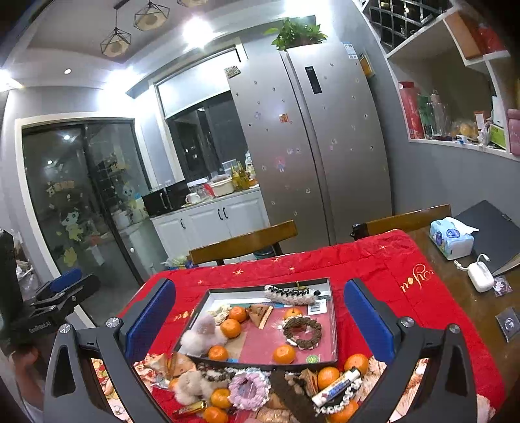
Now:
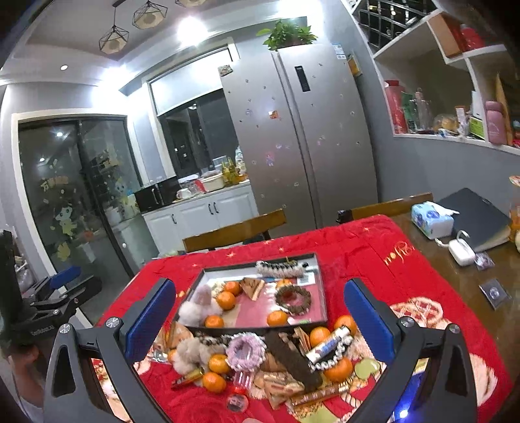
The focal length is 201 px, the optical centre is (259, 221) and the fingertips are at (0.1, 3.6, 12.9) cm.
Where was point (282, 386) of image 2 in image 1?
out of view
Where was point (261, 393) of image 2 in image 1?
out of view
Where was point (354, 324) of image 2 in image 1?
[365, 363]
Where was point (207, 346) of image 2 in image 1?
[209, 382]
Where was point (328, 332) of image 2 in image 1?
[337, 373]
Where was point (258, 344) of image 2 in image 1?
[263, 384]
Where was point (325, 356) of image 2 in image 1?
[332, 399]
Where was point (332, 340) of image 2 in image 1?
[340, 383]
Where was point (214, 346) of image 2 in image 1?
[216, 382]
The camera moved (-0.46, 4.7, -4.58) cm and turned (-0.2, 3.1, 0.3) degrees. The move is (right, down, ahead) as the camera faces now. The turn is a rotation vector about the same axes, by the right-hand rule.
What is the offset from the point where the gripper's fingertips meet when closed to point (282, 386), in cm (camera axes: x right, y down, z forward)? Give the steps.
Same point in image 1: out of view, so can't triangulate
Depth by eye ≈ 19.7 cm
Right of the camera ≈ 3.1 cm
Down from the camera ≈ 21.9 cm
From the fingertips = (right, down, depth) - fingertips = (3.1, 21.9, 19.7) - (0.1, 3.6, 12.9) = (3.0, 18.3, 6.8) cm
Would the fingertips close on that exact spot? no
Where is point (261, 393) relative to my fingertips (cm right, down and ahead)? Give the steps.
Same point in image 1: out of view, so can't triangulate
Depth by eye ≈ 21.7 cm
Right of the camera ≈ 0.3 cm
Down from the camera ≈ 25.6 cm
From the fingertips = (right, down, depth) - fingertips = (0.3, 25.6, 21.7) - (0.1, 3.6, 12.9) = (0.2, 22.0, 8.8) cm
Would the fingertips close on that exact spot? no
